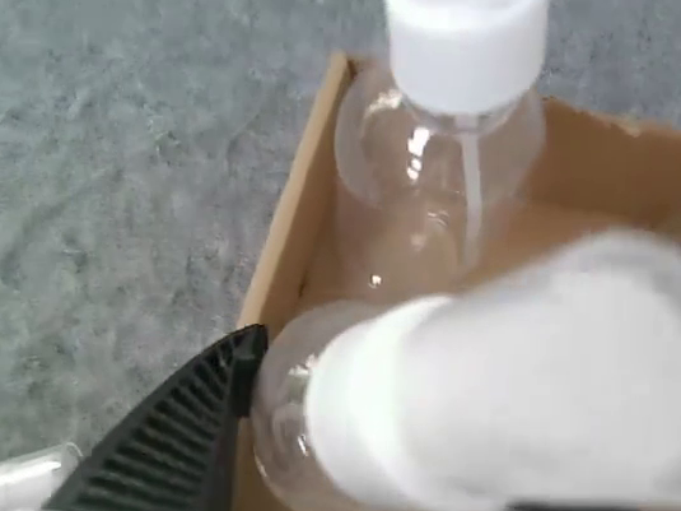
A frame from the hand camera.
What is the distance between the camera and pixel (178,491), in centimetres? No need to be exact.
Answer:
Approximately 9 centimetres.
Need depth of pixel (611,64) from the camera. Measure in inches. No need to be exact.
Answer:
Approximately 10 inches.
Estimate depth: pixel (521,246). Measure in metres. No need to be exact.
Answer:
Approximately 0.21 metres.
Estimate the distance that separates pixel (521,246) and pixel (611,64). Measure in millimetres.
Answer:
Approximately 99 millimetres.
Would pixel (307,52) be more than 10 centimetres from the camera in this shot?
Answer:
Yes.
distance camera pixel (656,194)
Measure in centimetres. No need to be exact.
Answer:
Approximately 19 centimetres.
